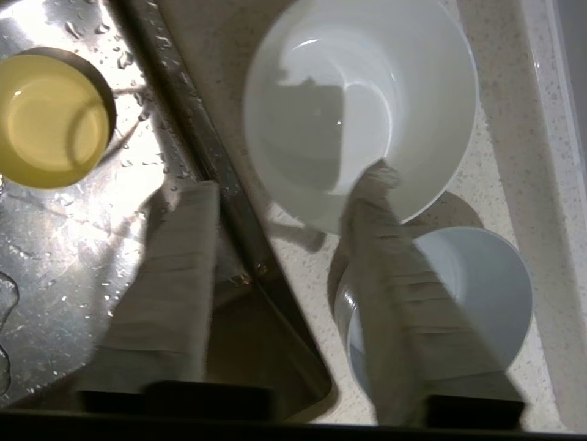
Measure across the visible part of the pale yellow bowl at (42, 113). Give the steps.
Real size ≈ 14.0 cm
Opposite edges: (5, 176), (77, 55)
Size in the image = √((77 - 5)² + (176 - 55)²) = 141 px
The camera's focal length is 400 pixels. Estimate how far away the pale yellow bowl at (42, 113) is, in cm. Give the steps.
Distance = focal length × real size / size in the image = 400 × 14.0 / 141 = 39.7 cm
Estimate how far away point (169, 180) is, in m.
0.439
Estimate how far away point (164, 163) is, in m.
0.435
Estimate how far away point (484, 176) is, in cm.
27.9
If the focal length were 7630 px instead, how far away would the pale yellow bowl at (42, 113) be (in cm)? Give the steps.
Distance = focal length × real size / size in the image = 7630 × 14.0 / 141 = 757.6 cm
